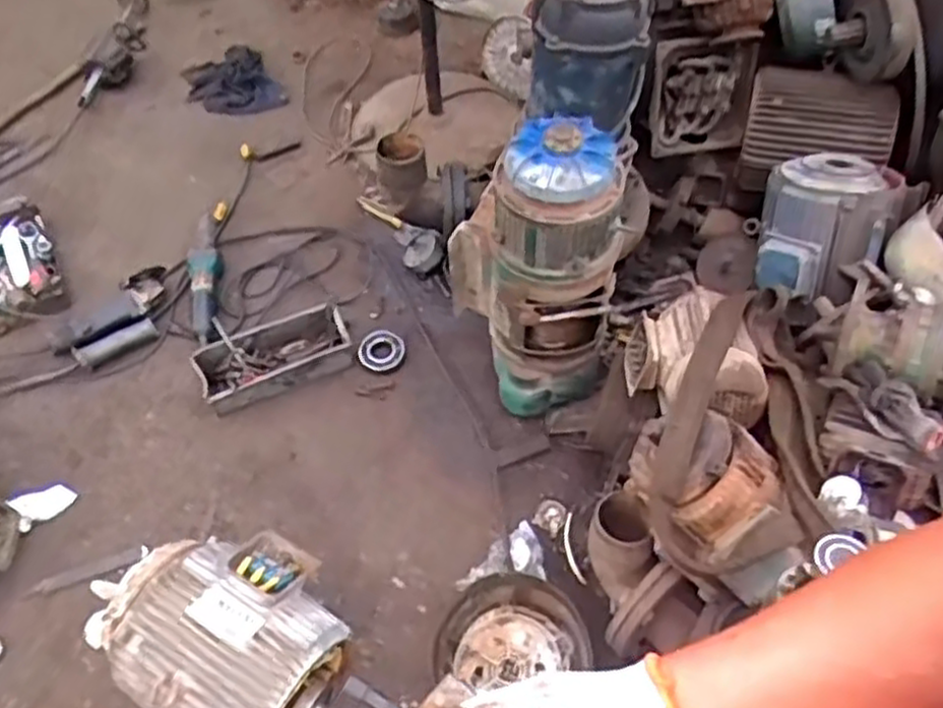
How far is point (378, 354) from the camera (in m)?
1.685
